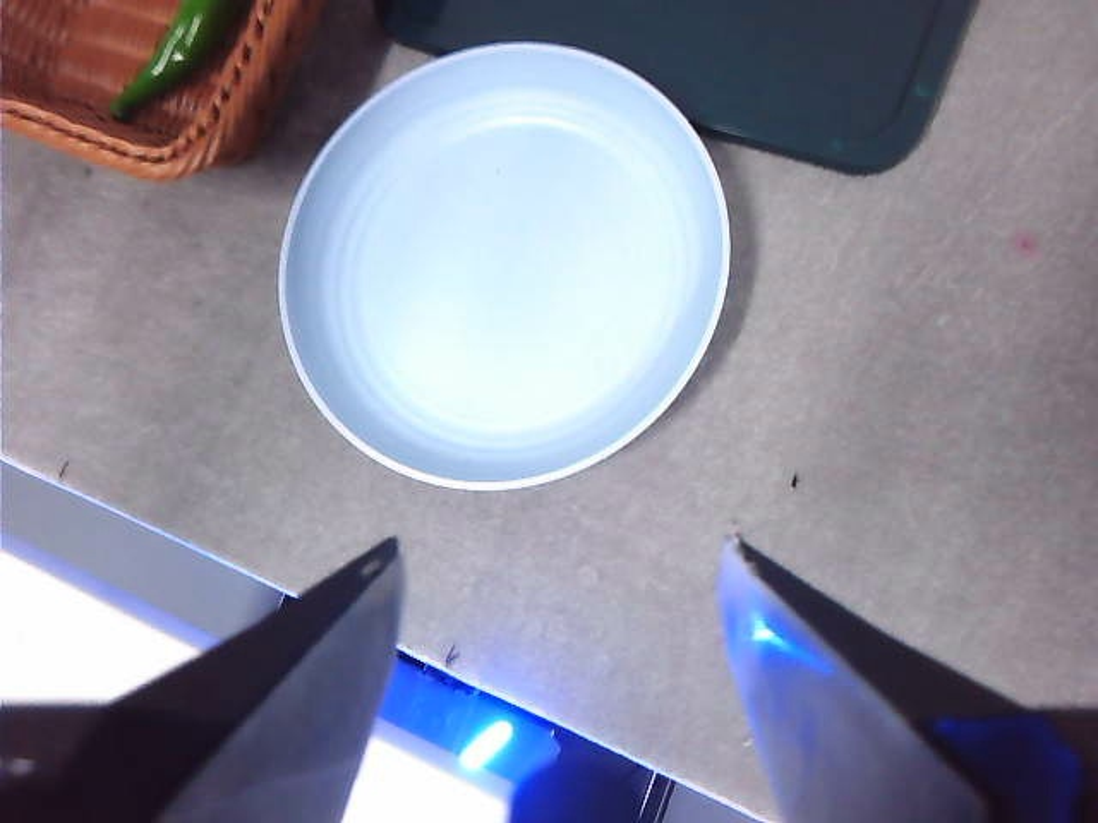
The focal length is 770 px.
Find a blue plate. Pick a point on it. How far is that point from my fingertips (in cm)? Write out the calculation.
Where the fingertips would meet: at (568, 594), depth ≈ 12.3 cm
Blue plate: at (506, 258), depth ≈ 35.6 cm
Forward = object depth - fingertip depth = 35.6 - 12.3 = 23.3 cm
Right of the fingertips ≈ -2.7 cm
Down from the fingertips ≈ -9.9 cm
Straight-line distance = sqrt(forward^2 + right^2 + down^2) = sqrt(23.3^2 + (-2.7)^2 + (-9.9)^2) = 25.5 cm
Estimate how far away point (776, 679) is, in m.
0.106
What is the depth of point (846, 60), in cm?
33.6
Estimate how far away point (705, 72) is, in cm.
34.8
